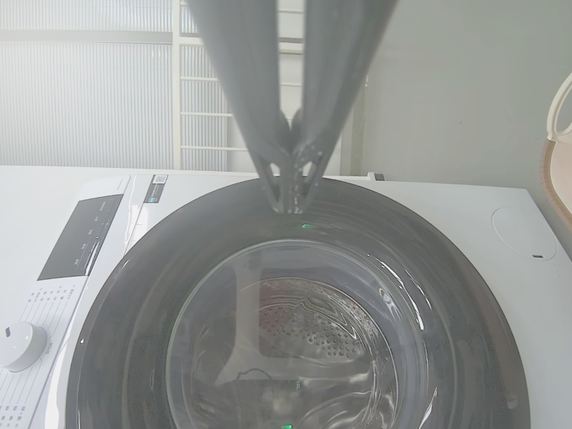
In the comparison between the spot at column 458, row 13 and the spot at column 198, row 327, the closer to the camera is the spot at column 198, row 327.
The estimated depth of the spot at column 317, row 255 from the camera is 47.6 centimetres.
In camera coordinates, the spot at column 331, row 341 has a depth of 43.3 centimetres.
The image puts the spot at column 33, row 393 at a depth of 34.8 centimetres.
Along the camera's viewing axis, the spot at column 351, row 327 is 44.2 centimetres out.
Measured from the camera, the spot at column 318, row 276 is 48.2 centimetres away.
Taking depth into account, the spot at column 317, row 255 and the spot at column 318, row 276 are 3.5 centimetres apart.
